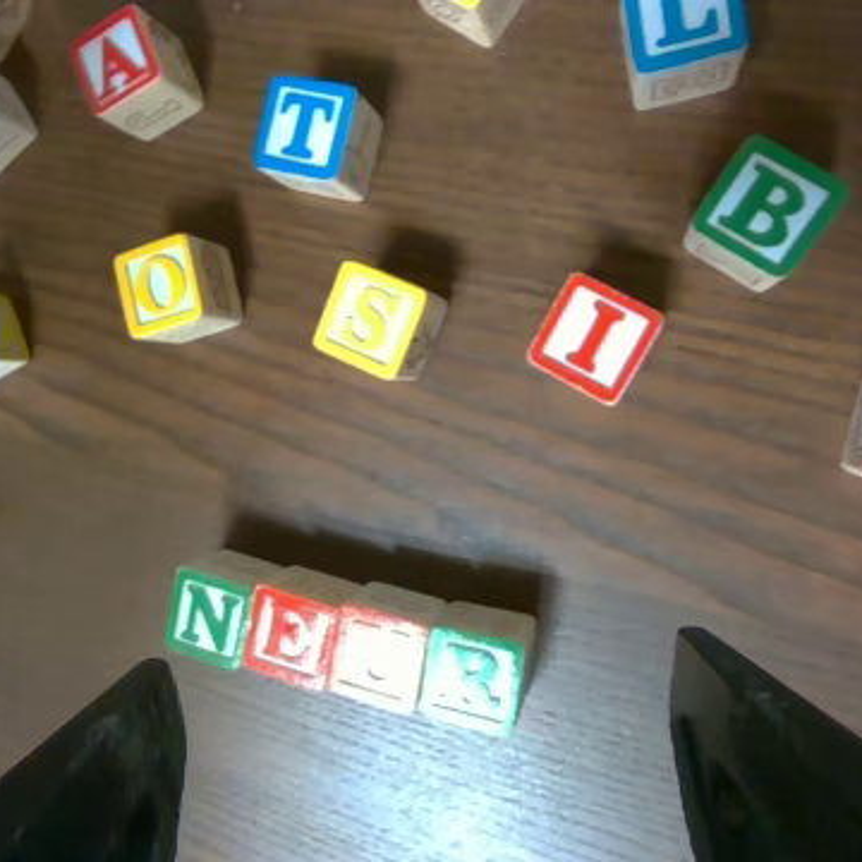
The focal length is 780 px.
If the image were spun half a turn in its own plane, would the yellow cube at [379, 324] lie to the right or left of the block at [597, 334]? -> Right
Starting at the block at [597, 334] in the picture, which horizontal direction leads toward the yellow cube at [379, 324], left or right? -> Left
